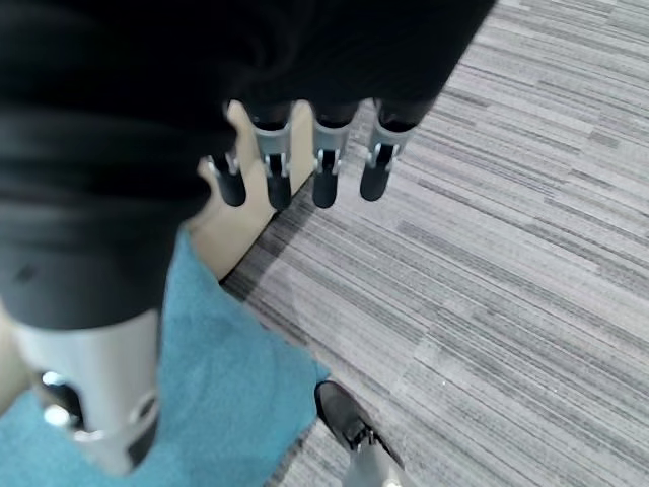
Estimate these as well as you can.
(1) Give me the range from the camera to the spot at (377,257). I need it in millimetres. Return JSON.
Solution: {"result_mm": 715}
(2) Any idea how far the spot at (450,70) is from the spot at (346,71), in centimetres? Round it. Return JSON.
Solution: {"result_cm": 3}
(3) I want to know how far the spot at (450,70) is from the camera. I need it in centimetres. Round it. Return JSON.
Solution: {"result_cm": 8}
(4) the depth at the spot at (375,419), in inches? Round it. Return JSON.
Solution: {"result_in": 23}
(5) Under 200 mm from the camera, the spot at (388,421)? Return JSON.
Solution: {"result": false}
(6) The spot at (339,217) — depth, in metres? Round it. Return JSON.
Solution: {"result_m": 0.77}
